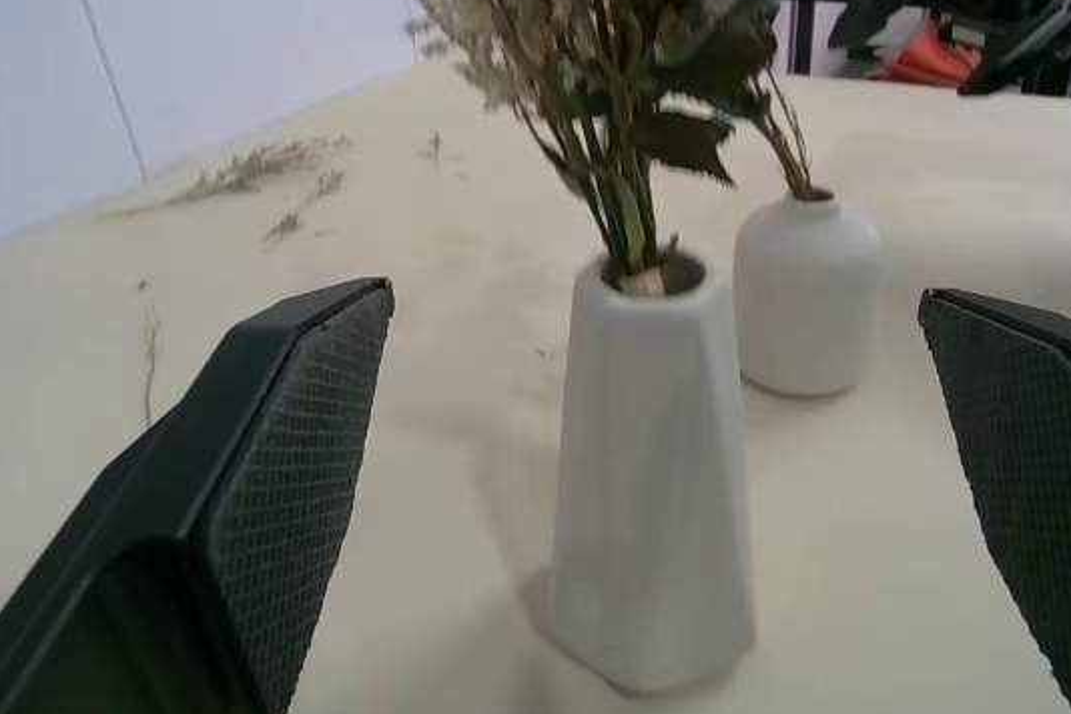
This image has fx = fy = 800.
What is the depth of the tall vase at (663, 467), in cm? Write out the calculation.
Real span ≈ 5.1 cm
Edges: (558, 473), (742, 463)
Span in pixels = √((742 - 558)² + (473 - 463)²) = 184 px
Distance from the camera = focal length · real span / span in pixels = 800 · 5.1 / 184 = 22.2 cm
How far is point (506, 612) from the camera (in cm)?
27.0
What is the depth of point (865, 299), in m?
0.342
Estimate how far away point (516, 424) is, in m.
0.356
